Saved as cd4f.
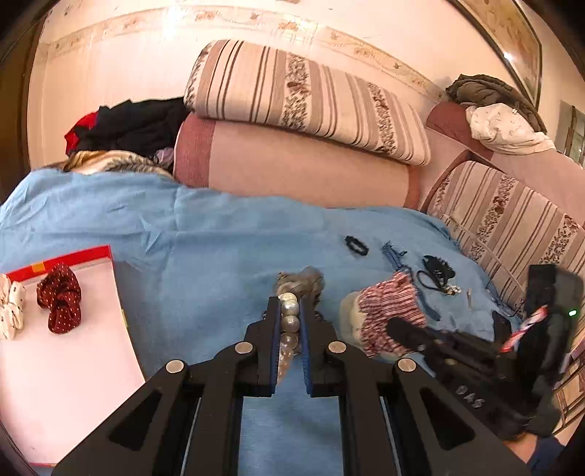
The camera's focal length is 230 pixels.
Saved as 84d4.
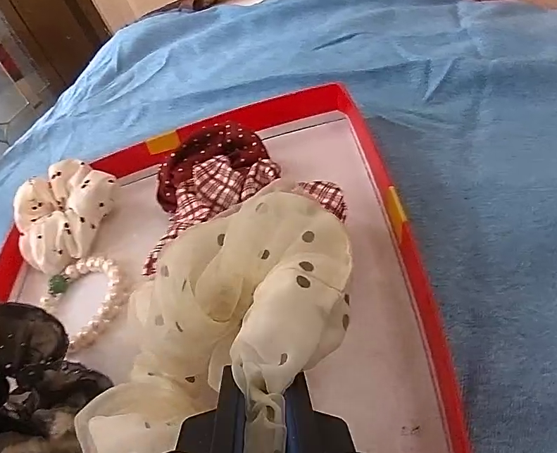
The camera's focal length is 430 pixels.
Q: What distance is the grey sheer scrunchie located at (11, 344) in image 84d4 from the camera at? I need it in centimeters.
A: 17 centimetres
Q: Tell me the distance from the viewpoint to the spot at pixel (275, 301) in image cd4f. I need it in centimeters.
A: 11 centimetres
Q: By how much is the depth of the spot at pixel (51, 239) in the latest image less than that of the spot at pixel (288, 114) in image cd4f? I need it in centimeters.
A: 20 centimetres
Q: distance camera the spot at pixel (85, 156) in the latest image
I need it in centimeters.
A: 42 centimetres
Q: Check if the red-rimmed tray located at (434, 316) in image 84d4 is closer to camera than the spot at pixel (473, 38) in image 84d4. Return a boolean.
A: true
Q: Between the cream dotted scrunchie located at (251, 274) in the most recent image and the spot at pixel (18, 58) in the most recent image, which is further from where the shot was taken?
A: the spot at pixel (18, 58) in the most recent image
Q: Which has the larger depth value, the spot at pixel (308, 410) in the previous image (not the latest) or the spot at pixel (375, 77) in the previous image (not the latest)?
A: the spot at pixel (375, 77) in the previous image (not the latest)
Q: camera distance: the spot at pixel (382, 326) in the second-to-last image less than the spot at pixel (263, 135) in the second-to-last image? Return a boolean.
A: true
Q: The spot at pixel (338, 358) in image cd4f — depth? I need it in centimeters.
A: 7 centimetres
